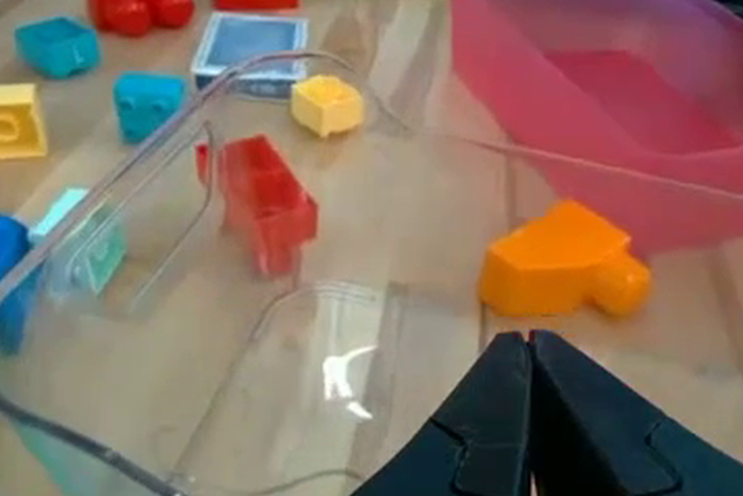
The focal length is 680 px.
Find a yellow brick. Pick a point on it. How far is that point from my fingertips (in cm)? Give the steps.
Where the fingertips would meet: pixel (540, 373), depth ≈ 10.9 cm
Yellow brick: pixel (1, 113), depth ≈ 33.0 cm
Ahead = object depth - fingertip depth = 33.0 - 10.9 = 22.1 cm
Right of the fingertips ≈ -24.3 cm
Down from the fingertips ≈ -8.9 cm
Total distance = √(ahead² + right² + down²) = √(22.1² + (-24.3)² + (-8.9)²) = 34.0 cm
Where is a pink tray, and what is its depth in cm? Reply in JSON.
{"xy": [625, 78], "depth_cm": 53.6}
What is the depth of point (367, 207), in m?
0.36
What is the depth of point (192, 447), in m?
0.24
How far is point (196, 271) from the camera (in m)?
0.30
